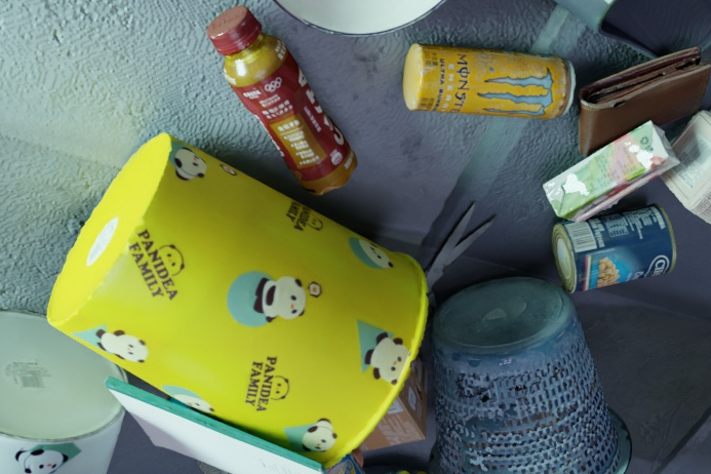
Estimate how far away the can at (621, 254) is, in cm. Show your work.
Edges: (554, 259), (675, 237)
Physical span ≈ 12.8 cm
Span in the image = sqrt((675 - 554)^2 + (259 - 237)^2) = 123 px
Focal length ≈ 940 px
Depth = focal length * physical span / span in the image = 940 * 12.8 / 123 = 97.8 cm
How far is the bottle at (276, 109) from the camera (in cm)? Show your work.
Edges: (221, 13), (342, 187)
Physical span ≈ 18.1 cm
Span in the image = sqrt((342 - 221)^2 + (187 - 13)^2) = 212 px
Depth = focal length * physical span / span in the image = 940 * 18.1 / 212 = 80.3 cm
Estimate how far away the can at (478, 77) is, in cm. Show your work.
Edges: (403, 75), (574, 88)
Physical span ≈ 15.2 cm
Span in the image = sqrt((574 - 403)^2 + (88 - 75)^2) = 171 px
Depth = focal length * physical span / span in the image = 940 * 15.2 / 171 = 83.6 cm
